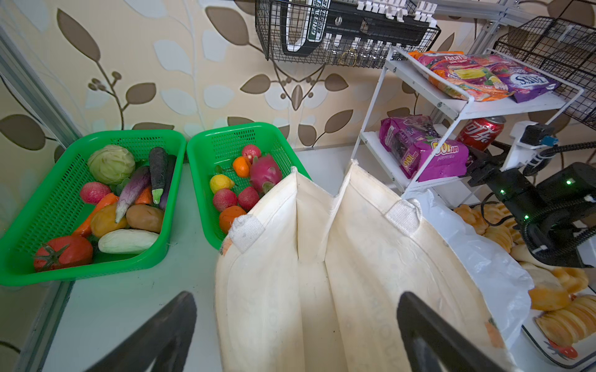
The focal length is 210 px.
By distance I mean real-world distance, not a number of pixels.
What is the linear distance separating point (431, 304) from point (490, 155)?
0.366 m

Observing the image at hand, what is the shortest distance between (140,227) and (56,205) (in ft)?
0.605

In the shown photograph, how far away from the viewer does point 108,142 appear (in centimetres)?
55.4

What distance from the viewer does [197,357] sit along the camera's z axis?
0.364 meters

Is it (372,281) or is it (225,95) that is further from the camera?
(225,95)

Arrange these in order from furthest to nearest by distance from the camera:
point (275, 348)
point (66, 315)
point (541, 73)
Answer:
point (541, 73) → point (66, 315) → point (275, 348)

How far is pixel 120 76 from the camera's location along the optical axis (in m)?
0.481

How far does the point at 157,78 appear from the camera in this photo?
1.650 ft

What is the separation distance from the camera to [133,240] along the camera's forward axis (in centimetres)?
42.4

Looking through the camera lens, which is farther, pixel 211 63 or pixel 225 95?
pixel 225 95

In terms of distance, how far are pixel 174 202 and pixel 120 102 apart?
298 millimetres

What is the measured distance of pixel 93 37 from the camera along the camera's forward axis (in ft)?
1.392

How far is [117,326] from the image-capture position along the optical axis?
37.9 cm

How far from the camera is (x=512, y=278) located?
0.441 metres

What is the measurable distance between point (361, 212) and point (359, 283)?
14.9 cm

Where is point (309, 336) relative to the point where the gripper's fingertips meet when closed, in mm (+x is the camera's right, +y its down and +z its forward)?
(24, 218, 303)

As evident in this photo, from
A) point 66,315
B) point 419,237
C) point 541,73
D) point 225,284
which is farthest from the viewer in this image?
point 541,73

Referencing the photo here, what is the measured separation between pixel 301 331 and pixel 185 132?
22.69 inches

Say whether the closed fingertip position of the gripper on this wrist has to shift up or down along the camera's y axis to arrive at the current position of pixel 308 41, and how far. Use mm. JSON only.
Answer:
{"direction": "up", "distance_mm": 309}

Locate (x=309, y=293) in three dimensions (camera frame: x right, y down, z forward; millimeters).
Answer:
(27, 217, 449)

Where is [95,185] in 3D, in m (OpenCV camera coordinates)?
(-0.480, -0.001, 0.491)

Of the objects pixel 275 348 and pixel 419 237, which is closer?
pixel 419 237

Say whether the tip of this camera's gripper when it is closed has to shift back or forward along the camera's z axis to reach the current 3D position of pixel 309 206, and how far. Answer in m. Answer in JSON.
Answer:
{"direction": "forward", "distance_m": 0.214}

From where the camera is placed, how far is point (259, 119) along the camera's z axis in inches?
25.78

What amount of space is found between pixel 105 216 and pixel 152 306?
0.206 meters

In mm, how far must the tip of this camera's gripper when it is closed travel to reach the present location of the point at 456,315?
227

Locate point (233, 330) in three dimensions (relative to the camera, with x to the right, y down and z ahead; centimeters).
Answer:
(-6.6, 14.1, 21.6)
